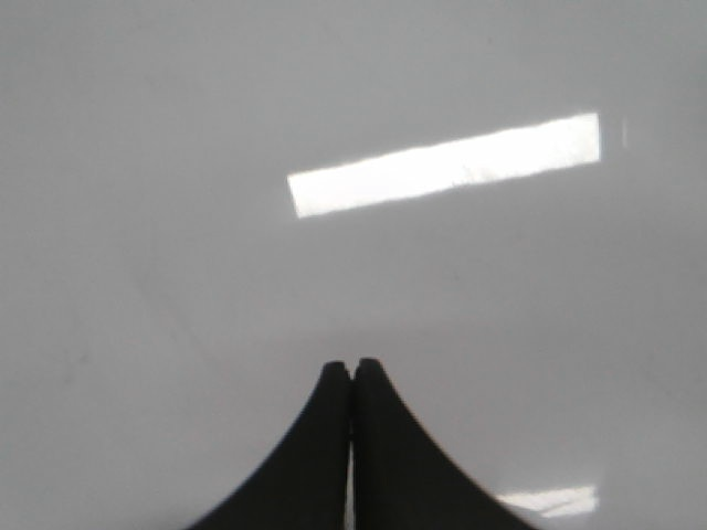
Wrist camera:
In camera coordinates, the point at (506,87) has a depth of 212 mm.
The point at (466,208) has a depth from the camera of 201 mm.
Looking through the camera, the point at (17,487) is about 199 mm away.
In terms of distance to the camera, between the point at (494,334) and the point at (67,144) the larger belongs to the point at (67,144).
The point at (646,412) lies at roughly 168 mm from the camera.
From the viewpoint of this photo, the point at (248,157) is 224 mm away.
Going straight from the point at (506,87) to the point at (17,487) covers 237 mm.
